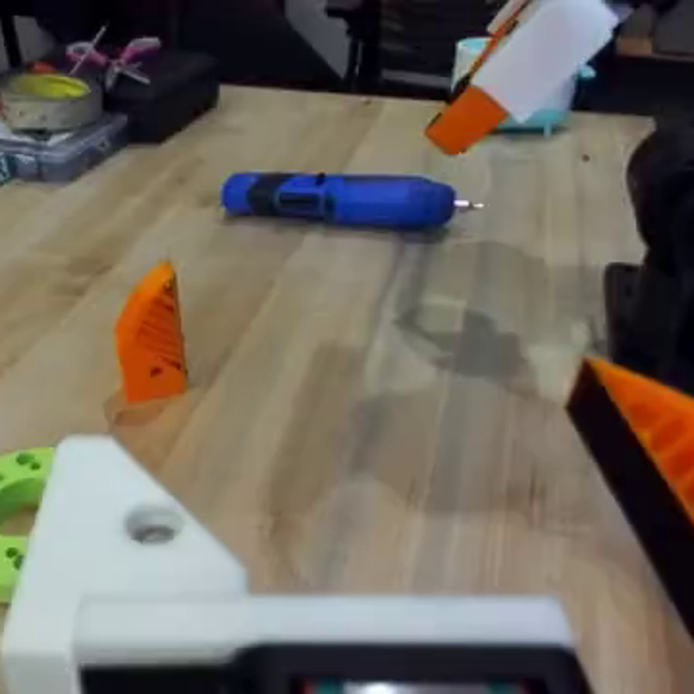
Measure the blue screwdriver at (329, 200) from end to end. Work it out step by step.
Actual size ~ 23.8 cm
Edge pixels: (222, 198), (478, 204)
Apparent size = sqrt((478 - 222)**2 + (204 - 198)**2) = 256 px
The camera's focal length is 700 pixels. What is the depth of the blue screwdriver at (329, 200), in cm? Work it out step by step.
Depth = focal length * actual size / apparent size = 700 * 23.8 / 256 = 65.1 cm
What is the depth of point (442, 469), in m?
0.393
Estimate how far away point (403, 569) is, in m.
0.340
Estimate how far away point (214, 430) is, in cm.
42.2
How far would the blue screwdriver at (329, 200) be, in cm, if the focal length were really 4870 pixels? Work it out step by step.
Depth = focal length * actual size / apparent size = 4870 * 23.8 / 256 = 452.8 cm
